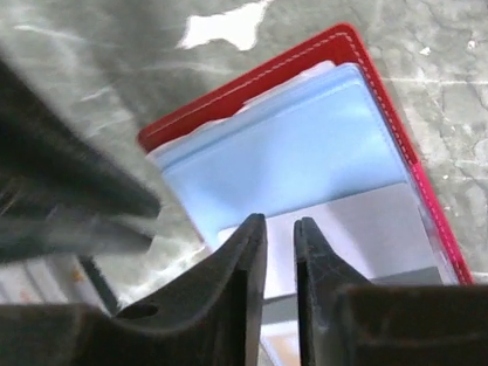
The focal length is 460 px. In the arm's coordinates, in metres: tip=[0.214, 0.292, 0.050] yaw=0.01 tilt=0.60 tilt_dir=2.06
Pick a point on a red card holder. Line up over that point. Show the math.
Red card holder: at (339, 45)
Going straight down, the gripper lands at: (313, 184)
Error right in the image ≈ 0.008 m
Error up in the image ≈ 0.052 m
Image right, in the arm's axes = (cos(yaw), sin(yaw)) = (cos(0.01), sin(0.01)) = (1.000, 0.010)
Image up, in the arm's axes = (-sin(yaw), cos(yaw)) = (-0.010, 1.000)
Move = error right × image right + error up × image up = 0.008 × (1.000, 0.010) + 0.052 × (-0.010, 1.000) = (0.007, 0.052) m
Goal = tip + move = (0.214, 0.292) + (0.007, 0.052) = (0.221, 0.344) m
Length of the move = √(0.007² + 0.052²) = 0.052 m
Lined up before moving (within 0.02 m)? 0.052 ≥ 0.02, so no
